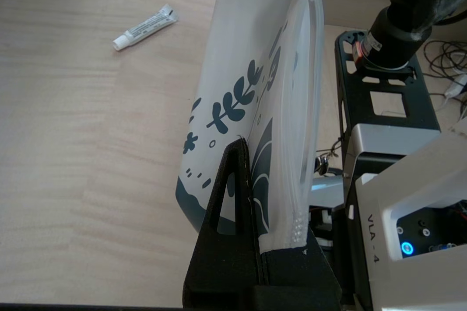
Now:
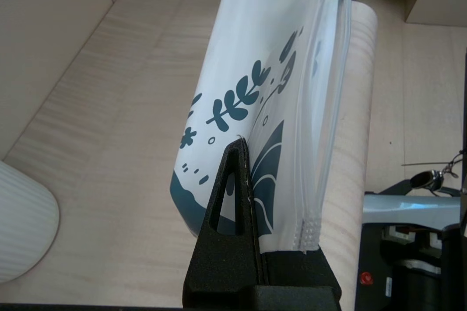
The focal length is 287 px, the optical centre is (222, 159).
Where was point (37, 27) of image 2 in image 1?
out of view
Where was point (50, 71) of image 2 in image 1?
out of view
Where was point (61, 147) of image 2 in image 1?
out of view
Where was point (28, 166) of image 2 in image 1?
out of view
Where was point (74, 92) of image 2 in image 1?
out of view
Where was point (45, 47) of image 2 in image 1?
out of view
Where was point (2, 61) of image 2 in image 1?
out of view
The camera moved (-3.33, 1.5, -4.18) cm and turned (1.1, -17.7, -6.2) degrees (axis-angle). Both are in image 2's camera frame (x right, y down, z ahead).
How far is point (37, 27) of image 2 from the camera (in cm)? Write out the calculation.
Same point in image 1: out of view, so can't triangulate
Depth by eye ~ 31.9 cm
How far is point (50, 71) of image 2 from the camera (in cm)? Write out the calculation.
Same point in image 1: out of view, so can't triangulate
Depth by eye ~ 34.6 cm
